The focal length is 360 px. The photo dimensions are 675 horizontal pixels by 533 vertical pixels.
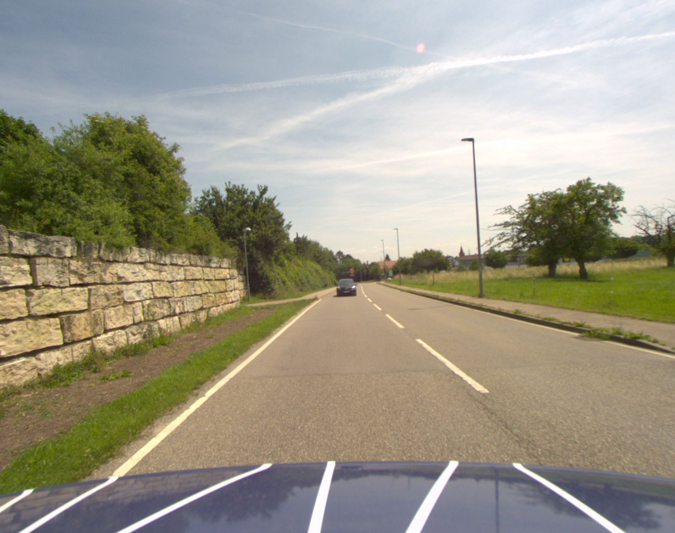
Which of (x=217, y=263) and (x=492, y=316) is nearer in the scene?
(x=492, y=316)

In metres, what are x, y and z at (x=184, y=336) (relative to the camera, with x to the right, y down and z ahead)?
(-4.69, 2.15, 10.87)

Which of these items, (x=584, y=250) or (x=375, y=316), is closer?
(x=375, y=316)

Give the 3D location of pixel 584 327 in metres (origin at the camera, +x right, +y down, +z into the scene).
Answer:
(6.29, 1.58, 9.30)

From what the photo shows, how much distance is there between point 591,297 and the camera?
1428 cm

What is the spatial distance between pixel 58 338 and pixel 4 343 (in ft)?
3.42

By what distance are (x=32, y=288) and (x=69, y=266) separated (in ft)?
3.39

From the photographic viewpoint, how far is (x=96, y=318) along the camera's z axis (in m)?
7.38

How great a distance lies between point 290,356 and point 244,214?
828 inches

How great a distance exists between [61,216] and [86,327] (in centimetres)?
233

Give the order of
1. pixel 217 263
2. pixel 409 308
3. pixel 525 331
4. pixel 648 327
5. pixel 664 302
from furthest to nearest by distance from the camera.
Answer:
pixel 409 308 → pixel 217 263 → pixel 664 302 → pixel 525 331 → pixel 648 327

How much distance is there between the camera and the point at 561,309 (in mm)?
12367

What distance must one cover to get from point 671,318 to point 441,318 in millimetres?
6469

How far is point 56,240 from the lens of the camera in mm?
7023

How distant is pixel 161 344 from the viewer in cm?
926

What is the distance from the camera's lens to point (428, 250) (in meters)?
76.6

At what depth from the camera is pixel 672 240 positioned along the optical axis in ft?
118

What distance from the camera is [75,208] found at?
7.66 metres

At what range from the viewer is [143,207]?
10408 mm

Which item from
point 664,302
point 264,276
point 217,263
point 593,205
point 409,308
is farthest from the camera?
point 593,205

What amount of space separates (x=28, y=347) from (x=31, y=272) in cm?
124

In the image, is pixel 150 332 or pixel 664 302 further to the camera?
pixel 664 302

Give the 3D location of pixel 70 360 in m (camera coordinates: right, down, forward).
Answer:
(-4.92, 1.74, 6.49)
